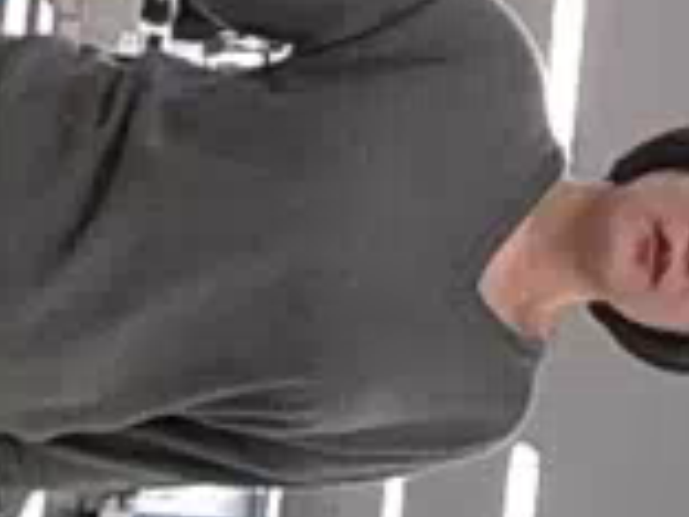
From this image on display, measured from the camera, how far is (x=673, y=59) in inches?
135.52

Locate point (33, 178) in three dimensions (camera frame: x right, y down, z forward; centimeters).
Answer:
(-25.6, -6.5, 77.0)

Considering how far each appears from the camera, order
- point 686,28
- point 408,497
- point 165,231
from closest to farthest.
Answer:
point 165,231
point 686,28
point 408,497

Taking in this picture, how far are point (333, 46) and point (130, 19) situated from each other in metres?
6.200

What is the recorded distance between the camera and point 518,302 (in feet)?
2.747

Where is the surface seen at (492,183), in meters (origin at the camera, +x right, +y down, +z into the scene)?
(0.123, -0.064, 0.816)

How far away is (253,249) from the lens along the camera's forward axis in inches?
30.62

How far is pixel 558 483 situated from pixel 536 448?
26.8cm

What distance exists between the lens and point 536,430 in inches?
170.32

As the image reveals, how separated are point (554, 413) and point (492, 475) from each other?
859 millimetres

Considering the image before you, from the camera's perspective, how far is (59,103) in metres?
0.791

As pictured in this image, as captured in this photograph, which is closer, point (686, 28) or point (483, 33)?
point (483, 33)

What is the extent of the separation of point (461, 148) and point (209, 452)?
1.160 ft

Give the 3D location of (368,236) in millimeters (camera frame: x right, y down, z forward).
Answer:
(19, -19, 793)

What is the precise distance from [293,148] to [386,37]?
124 millimetres

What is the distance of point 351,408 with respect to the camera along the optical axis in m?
0.826

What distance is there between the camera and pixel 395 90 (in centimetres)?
79.7

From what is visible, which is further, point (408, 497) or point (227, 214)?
point (408, 497)

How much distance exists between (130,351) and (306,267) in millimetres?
160

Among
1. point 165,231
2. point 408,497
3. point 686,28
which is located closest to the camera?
point 165,231

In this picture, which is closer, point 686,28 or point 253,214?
point 253,214

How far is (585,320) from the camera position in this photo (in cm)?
396.8

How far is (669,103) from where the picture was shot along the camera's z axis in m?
3.460
